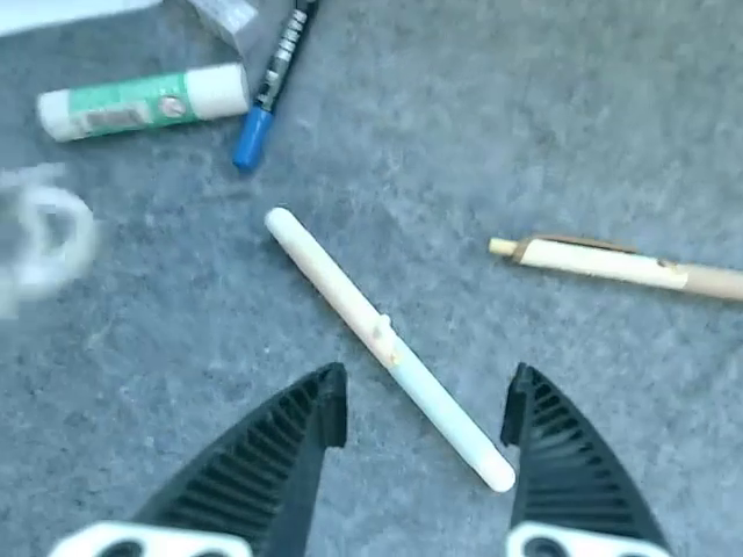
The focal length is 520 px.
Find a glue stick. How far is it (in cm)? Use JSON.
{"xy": [145, 103], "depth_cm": 20.9}
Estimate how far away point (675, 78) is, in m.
0.234
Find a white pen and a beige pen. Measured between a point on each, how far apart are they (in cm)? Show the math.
White pen: pixel (383, 341), depth ~ 20.3 cm
Beige pen: pixel (621, 265), depth ~ 21.0 cm
Difference across the image ~ 10.0 cm
Depth difference = 21.0 - 20.3 = 0.7 cm
Straight-line distance = sqrt(difference across the image**2 + depth difference**2) = sqrt(10.0**2 + 0.7**2) = 10.0 cm
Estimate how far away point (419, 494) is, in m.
0.201
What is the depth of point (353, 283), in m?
0.213
